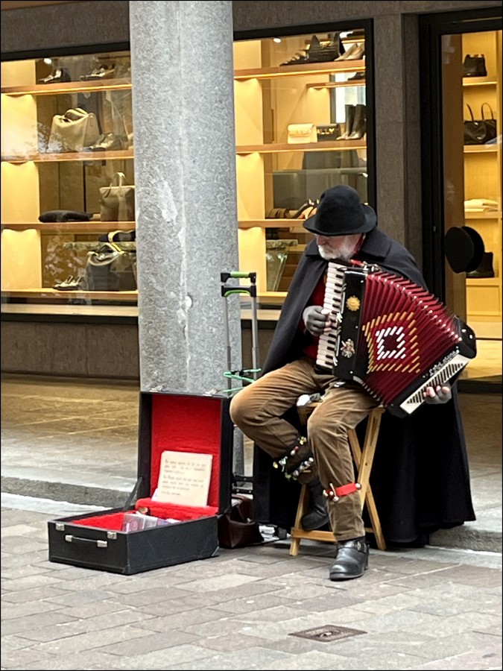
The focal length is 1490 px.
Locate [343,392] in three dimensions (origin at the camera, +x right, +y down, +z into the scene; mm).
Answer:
(382, 238, 6199)

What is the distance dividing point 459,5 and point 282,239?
78.7 inches

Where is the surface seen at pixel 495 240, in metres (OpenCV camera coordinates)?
(1.76, -0.68, 10.71)

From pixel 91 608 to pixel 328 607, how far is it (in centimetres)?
92

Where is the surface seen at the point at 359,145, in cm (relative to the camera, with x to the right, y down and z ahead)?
(73, -129, 1010)

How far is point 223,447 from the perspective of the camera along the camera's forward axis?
21.6ft

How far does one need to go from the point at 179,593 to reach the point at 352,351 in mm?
1202

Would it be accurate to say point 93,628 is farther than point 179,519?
No

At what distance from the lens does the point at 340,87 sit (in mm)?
10133

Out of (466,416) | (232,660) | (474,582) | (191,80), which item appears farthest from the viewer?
(466,416)

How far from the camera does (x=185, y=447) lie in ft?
22.4

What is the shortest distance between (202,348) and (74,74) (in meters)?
4.83

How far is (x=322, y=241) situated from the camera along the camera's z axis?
20.6 ft

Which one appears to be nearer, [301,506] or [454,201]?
[301,506]

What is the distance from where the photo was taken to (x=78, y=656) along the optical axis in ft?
16.7

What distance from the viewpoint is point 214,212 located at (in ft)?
23.4

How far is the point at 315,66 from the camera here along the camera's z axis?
10.2 meters

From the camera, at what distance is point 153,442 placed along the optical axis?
273 inches

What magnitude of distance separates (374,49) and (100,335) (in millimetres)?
3307

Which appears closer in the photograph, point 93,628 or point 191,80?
point 93,628

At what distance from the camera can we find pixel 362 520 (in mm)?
6301

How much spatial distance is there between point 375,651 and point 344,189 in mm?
2106

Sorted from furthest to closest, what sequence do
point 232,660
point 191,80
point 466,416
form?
point 466,416 > point 191,80 > point 232,660
